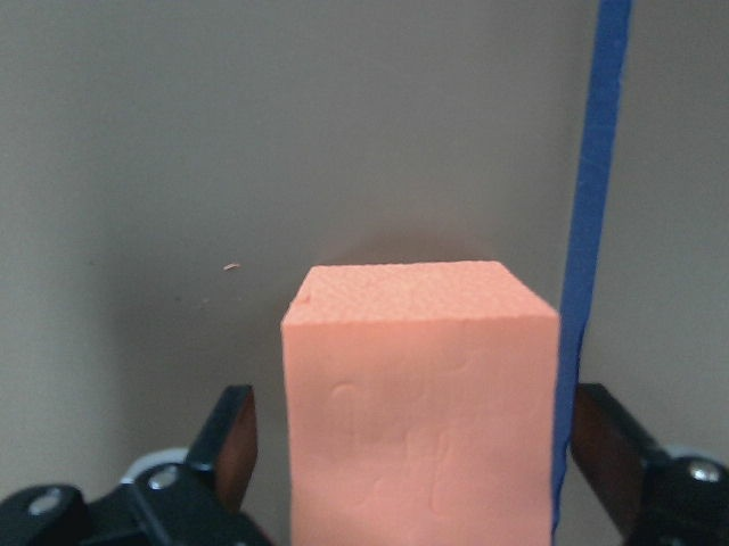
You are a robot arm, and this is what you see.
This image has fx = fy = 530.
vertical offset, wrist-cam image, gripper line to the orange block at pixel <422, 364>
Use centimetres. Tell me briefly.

You need 3 centimetres up.

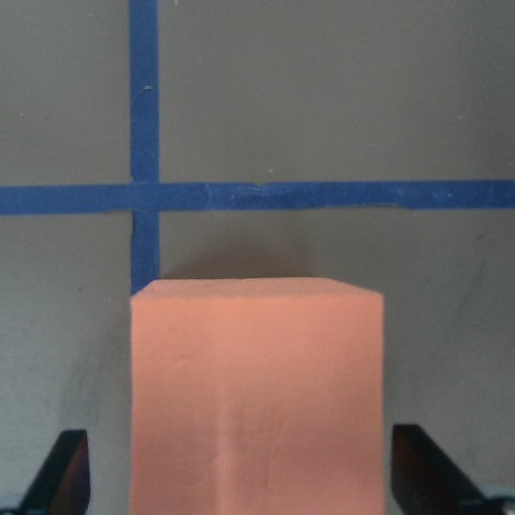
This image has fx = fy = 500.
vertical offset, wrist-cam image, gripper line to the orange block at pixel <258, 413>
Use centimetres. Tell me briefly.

You need 3 centimetres up.

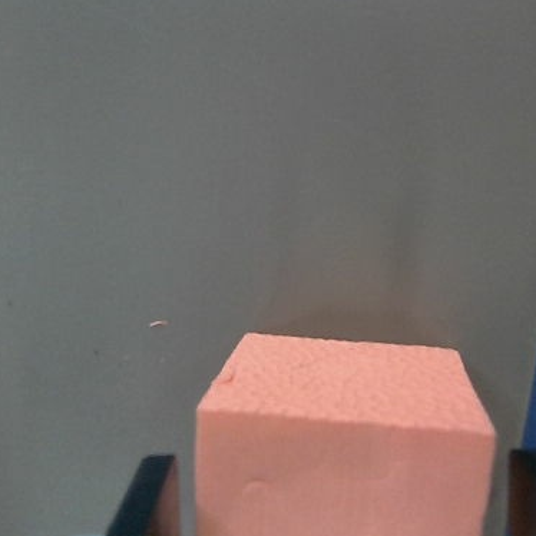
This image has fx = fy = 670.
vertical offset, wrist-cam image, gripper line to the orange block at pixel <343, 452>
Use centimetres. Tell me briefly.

You need 2 centimetres up.

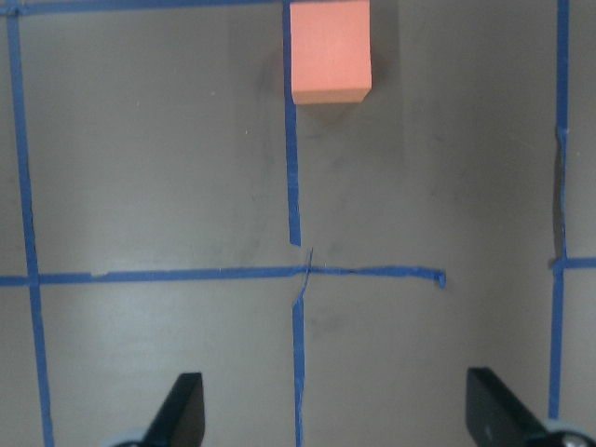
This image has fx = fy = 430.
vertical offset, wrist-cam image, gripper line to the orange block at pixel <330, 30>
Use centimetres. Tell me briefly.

You need 18 centimetres up.

